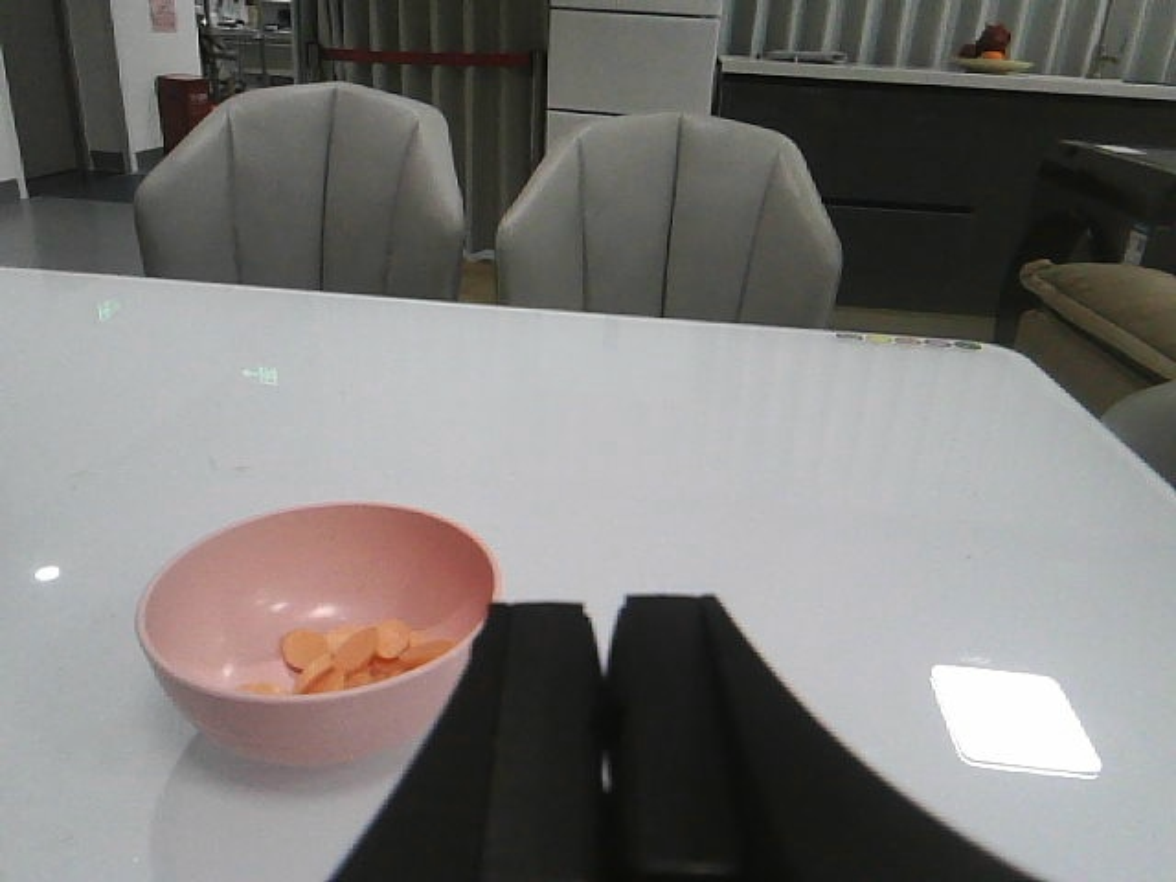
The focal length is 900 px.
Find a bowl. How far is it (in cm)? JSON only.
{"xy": [340, 565], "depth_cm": 41.8}
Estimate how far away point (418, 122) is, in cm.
135.0
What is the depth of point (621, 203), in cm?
130.8
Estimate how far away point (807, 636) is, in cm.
43.9
